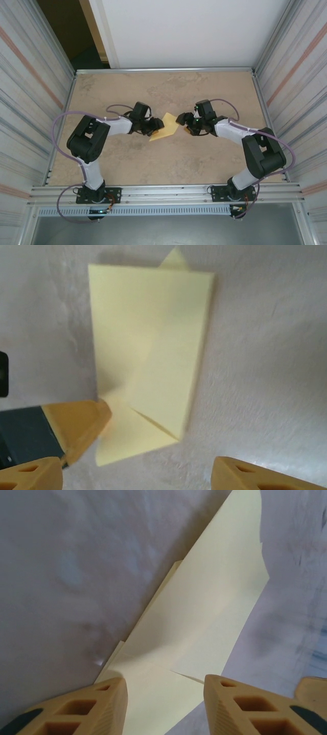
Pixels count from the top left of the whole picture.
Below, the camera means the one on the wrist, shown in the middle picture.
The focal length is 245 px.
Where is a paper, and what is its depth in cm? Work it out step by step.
Pixel: (150, 338)
Opposite edges: (151, 268), (158, 448)
Apparent size = √((158 - 151)² + (448 - 268)²) = 180 px
Physical size ≈ 12.8 cm
Depth = focal length × physical size / apparent size = 245 × 12.8 / 180 = 17.4 cm
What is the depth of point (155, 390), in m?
0.174
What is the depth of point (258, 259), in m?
0.106
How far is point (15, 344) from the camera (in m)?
0.371
